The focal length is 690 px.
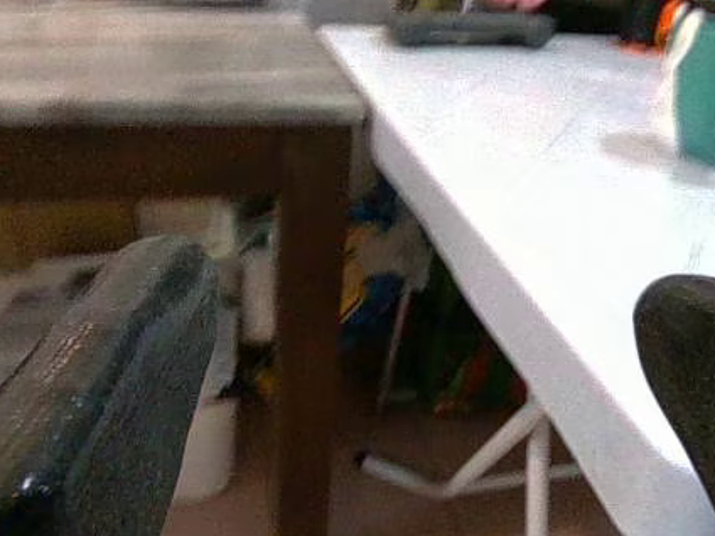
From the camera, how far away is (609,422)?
25.1cm

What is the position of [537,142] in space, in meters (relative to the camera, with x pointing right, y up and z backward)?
(0.135, 0.094, -0.507)

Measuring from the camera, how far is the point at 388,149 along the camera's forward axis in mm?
533

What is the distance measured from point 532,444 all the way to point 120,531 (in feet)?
2.457

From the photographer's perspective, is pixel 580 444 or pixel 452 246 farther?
pixel 452 246

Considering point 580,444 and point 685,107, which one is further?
point 685,107

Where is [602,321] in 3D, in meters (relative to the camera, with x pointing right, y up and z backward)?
(0.108, -0.024, -0.298)

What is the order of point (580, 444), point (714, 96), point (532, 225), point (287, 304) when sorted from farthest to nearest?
1. point (287, 304)
2. point (714, 96)
3. point (532, 225)
4. point (580, 444)

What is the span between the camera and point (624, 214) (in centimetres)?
40.0

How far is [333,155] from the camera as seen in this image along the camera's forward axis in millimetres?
591

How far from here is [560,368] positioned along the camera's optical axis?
0.287 m

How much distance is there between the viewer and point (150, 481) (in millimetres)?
78

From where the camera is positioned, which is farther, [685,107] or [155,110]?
[155,110]

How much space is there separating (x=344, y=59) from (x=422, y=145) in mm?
269

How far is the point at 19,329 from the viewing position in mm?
995

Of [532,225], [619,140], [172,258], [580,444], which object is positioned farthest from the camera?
[619,140]

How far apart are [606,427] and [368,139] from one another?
38.4 cm

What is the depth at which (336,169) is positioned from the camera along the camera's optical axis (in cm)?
60.2

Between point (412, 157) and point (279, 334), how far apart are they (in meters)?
0.300

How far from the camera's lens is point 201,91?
56.1 cm

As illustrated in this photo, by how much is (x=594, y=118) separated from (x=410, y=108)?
0.159m

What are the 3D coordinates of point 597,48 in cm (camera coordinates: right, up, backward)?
(31.0, 28.4, -86.0)

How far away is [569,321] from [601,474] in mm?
68
